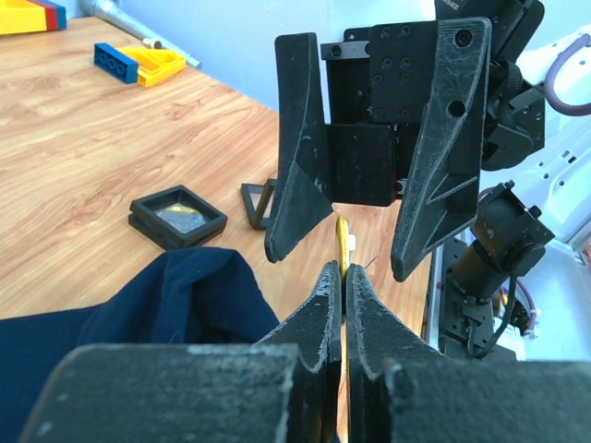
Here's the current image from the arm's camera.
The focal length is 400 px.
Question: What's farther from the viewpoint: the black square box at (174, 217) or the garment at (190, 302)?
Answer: The black square box

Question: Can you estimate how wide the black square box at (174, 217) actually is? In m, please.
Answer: Approximately 0.074m

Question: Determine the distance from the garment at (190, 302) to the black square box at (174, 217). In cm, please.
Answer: Approximately 19.3cm

